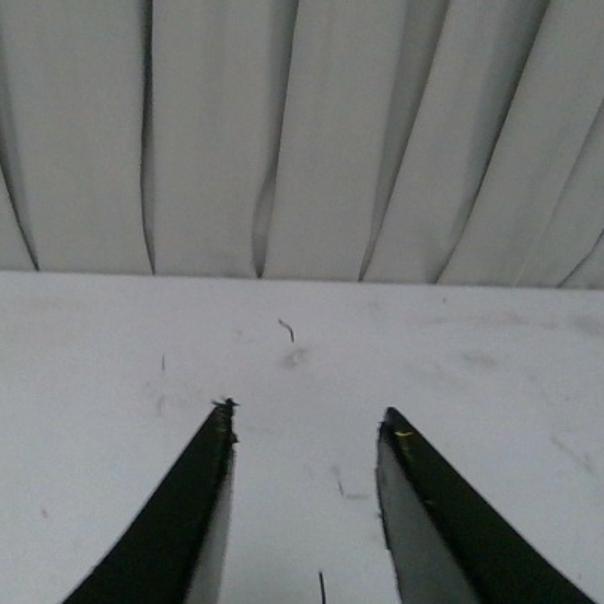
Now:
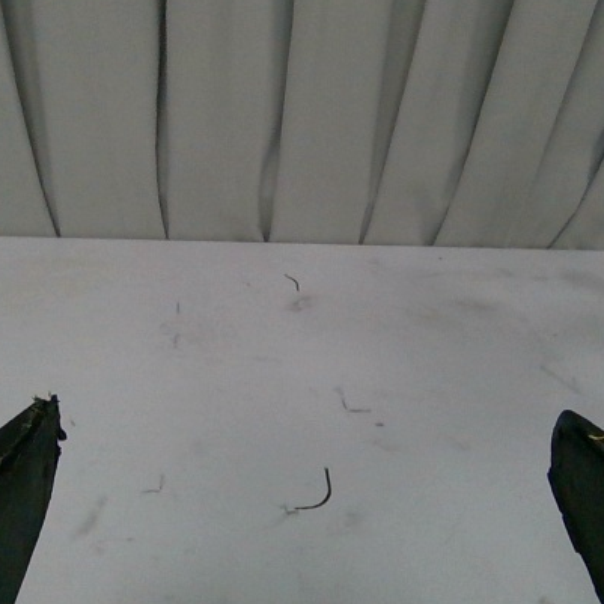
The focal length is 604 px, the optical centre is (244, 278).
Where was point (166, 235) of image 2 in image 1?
[152, 270]
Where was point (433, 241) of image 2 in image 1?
[437, 278]
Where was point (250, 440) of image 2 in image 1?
[238, 536]
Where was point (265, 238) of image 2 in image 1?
[259, 275]
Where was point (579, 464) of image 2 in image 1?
on the gripper
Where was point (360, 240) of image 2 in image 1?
[360, 277]
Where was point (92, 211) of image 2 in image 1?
[72, 245]
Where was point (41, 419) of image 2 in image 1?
on the gripper
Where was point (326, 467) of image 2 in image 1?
[320, 572]
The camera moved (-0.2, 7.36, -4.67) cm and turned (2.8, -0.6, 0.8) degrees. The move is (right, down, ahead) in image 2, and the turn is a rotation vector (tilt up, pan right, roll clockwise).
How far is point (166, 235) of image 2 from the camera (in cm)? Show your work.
Same point in image 1: (152, 270)
Lens distortion: small
With the camera's turn undone = (152, 270) rotated by (-2.8, 0.6, -0.8) degrees = (159, 301)
Disparity in y = 301 - 235 = 66 px
Pixels from centre = 301 - 278 = 23 px
Depth = (focal length * move down - pixels from centre * move ahead) / disparity = (604 * 7.36 - 23 * (-4.67)) / 66 = (4445.44 - (-107.41)) / 66 = 4552.85 / 66 = 69.0 cm
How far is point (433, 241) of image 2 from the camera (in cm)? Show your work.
Same point in image 1: (437, 278)
Lens distortion: small
With the camera's turn undone = (437, 278) rotated by (-2.8, 0.6, -0.8) degrees = (444, 305)
Disparity in y = 305 - 241 = 64 px
Pixels from centre = 305 - 278 = 27 px
Depth = (focal length * move down - pixels from centre * move ahead) / disparity = (604 * 7.36 - 27 * (-4.67)) / 64 = (4445.44 - (-126.09)) / 64 = 4571.53 / 64 = 71.4 cm
